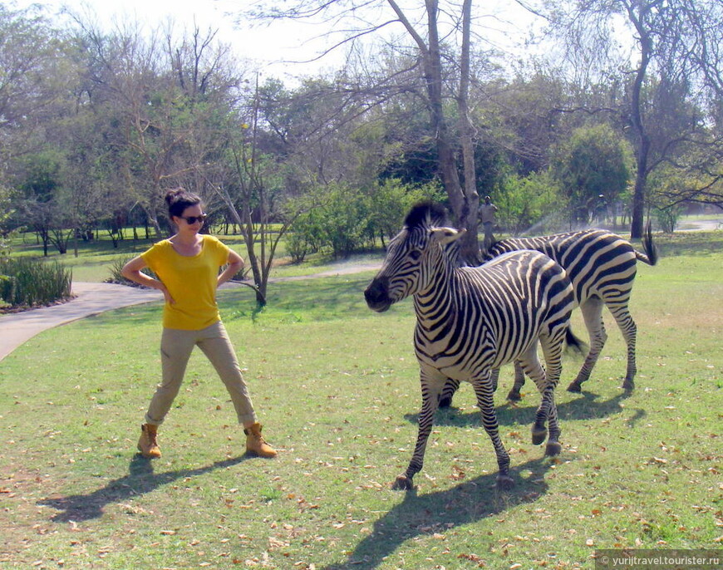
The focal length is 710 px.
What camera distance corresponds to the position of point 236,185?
28953 millimetres

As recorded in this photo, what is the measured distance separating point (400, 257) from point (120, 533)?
2.46 m

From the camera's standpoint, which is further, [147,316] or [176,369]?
[147,316]

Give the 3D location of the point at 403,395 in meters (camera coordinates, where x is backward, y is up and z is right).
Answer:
(-7.74, -1.19, 0.46)

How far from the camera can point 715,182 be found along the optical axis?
35312mm

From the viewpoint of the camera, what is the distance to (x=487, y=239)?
54.1ft

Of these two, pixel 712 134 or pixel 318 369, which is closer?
pixel 318 369

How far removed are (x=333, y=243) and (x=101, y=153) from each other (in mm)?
21534

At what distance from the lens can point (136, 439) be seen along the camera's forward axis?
633cm

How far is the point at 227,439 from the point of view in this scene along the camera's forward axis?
6312 mm

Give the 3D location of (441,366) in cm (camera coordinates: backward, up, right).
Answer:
(-498, -57, 56)

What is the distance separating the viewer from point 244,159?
17.6 metres

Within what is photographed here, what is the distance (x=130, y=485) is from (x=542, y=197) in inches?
1112

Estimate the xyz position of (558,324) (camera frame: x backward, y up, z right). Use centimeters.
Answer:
(-597, -33, 165)

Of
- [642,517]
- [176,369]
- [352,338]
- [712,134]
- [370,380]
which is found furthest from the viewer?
[712,134]

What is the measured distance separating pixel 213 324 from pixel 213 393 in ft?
8.20

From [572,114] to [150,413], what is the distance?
46004 millimetres

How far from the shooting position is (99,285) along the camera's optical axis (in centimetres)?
2241

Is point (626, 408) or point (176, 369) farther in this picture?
point (626, 408)

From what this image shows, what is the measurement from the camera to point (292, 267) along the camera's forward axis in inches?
1102

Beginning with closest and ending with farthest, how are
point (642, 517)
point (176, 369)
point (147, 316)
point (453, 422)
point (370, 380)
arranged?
1. point (642, 517)
2. point (176, 369)
3. point (453, 422)
4. point (370, 380)
5. point (147, 316)

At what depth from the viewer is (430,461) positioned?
5.58 meters

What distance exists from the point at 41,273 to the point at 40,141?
84.4 feet
